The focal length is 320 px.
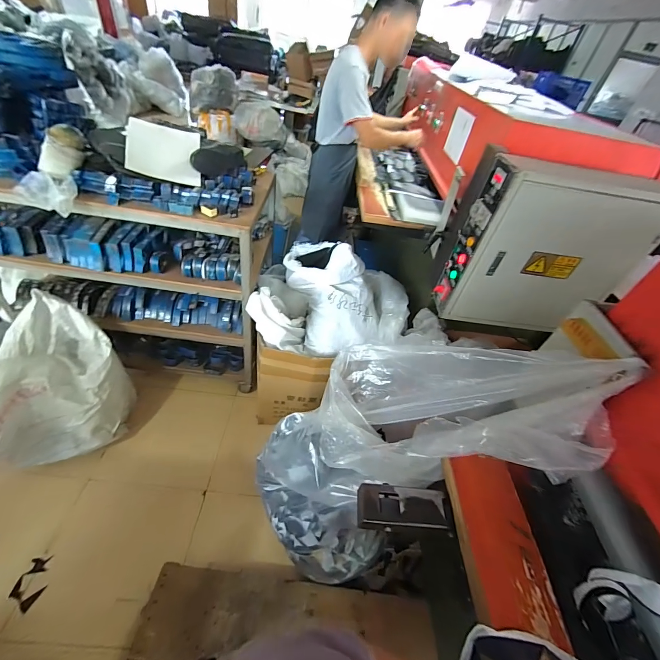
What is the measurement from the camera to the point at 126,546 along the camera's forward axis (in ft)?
4.052

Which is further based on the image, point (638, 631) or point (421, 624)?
point (421, 624)

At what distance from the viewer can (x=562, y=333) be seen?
26.19 inches

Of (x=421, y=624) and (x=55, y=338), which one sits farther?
(x=55, y=338)

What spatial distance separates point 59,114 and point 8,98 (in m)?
0.126

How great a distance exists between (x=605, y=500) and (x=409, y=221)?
3.549 feet

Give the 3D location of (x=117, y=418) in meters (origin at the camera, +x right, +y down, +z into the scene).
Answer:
(-0.936, 0.388, 1.395)

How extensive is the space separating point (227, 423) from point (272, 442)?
0.831 m

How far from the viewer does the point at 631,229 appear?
0.847m

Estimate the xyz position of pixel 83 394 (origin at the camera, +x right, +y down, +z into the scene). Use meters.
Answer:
(-0.991, 0.258, 1.273)

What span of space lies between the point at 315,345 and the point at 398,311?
37.3 cm

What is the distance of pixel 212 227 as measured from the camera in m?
1.124

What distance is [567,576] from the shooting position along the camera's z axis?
0.471 m

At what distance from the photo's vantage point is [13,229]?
1228mm

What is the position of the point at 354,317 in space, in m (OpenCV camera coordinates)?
(0.106, -0.054, 1.353)

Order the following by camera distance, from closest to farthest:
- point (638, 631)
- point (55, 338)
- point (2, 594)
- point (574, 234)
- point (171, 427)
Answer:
1. point (638, 631)
2. point (574, 234)
3. point (2, 594)
4. point (55, 338)
5. point (171, 427)

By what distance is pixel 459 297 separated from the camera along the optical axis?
40.85 inches

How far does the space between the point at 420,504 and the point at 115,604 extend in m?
1.258

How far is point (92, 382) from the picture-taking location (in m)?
1.296

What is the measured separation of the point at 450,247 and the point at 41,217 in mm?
1580

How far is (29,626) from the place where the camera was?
1.005 meters

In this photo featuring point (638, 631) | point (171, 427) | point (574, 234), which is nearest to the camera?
point (638, 631)

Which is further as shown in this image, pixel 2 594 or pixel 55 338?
pixel 55 338
